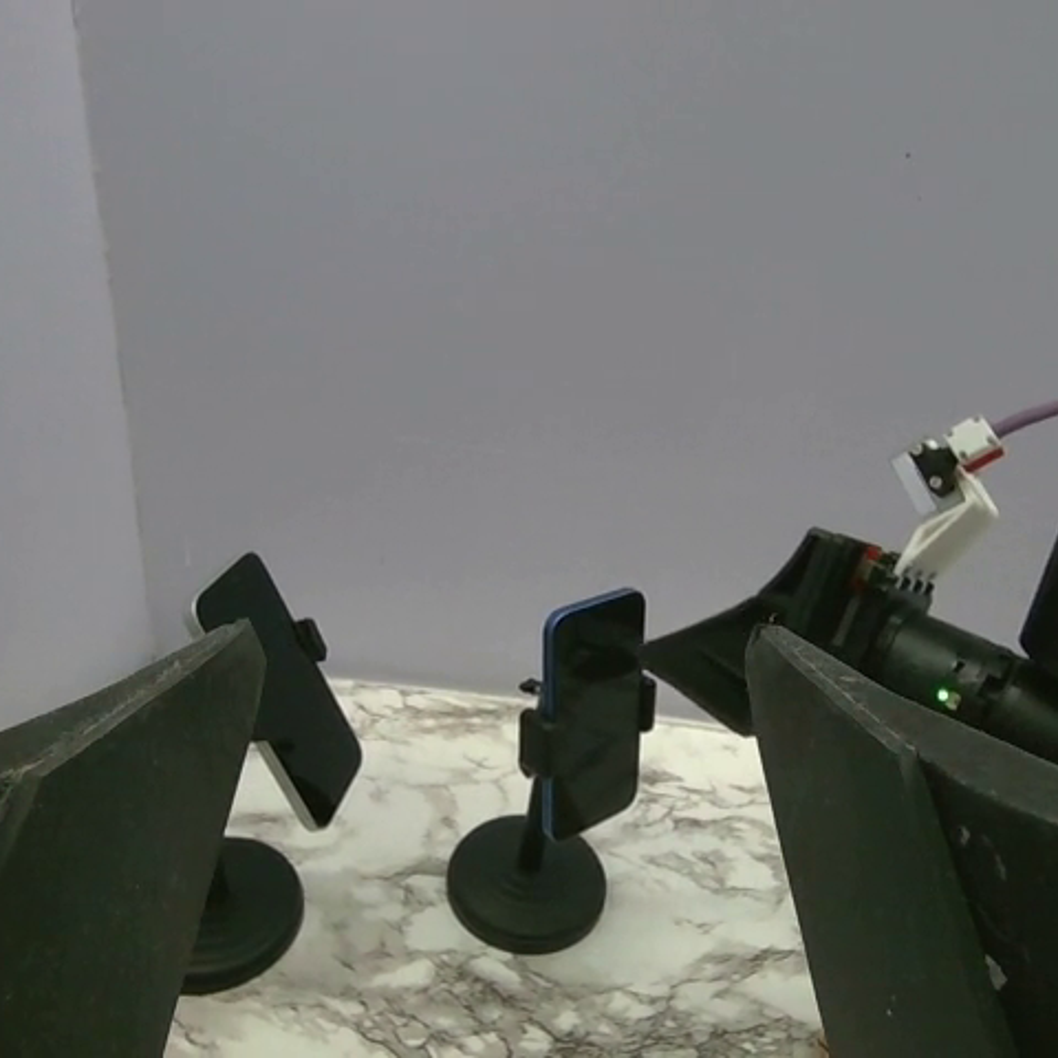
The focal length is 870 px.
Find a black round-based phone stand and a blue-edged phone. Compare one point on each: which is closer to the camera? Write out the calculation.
Black round-based phone stand: at (252, 920), depth ≈ 54.4 cm
Blue-edged phone: at (594, 638), depth ≈ 48.0 cm
Comparison: 48.0 < 54.4
Closer: blue-edged phone
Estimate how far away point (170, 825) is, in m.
0.113
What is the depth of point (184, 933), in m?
0.118
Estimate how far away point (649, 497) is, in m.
0.714
